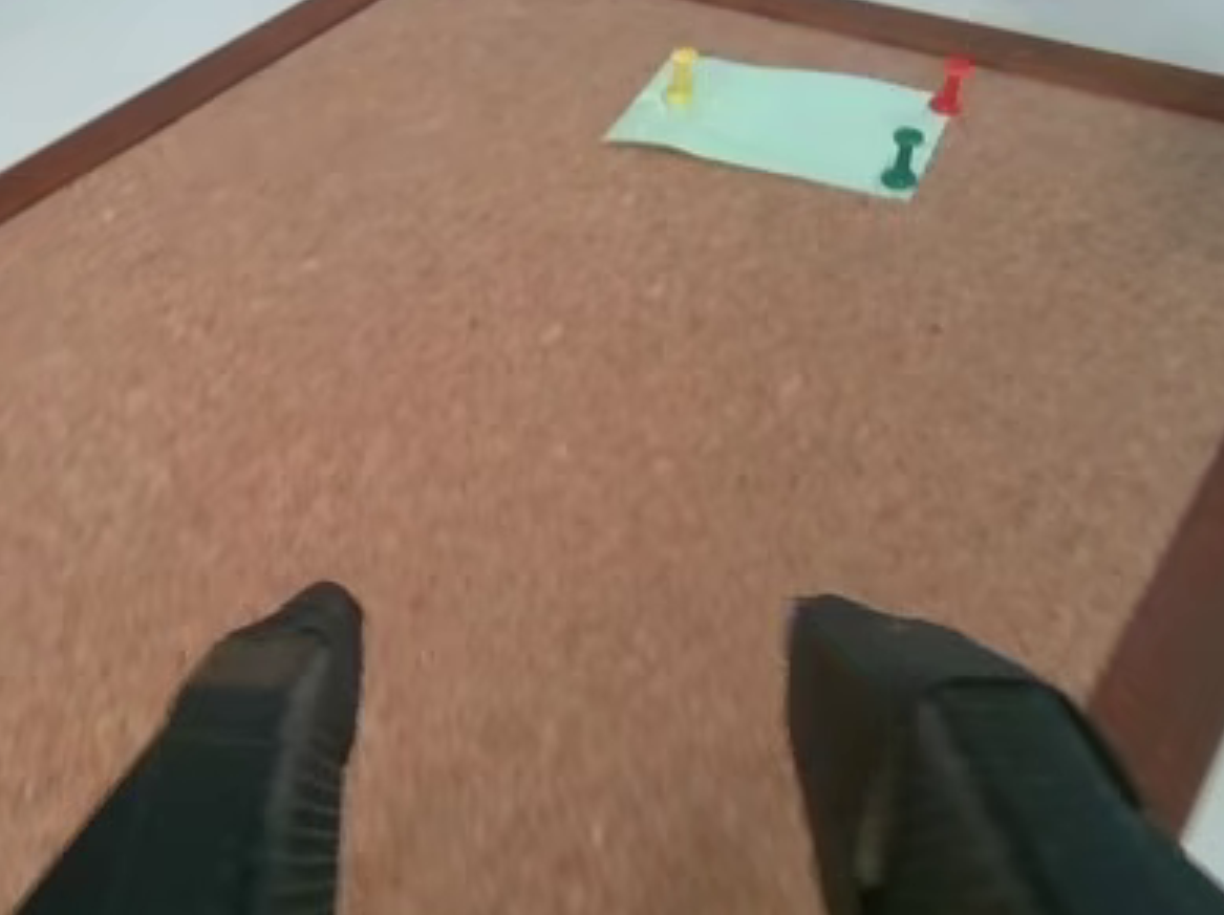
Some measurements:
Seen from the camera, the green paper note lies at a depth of 30.0 centimetres.
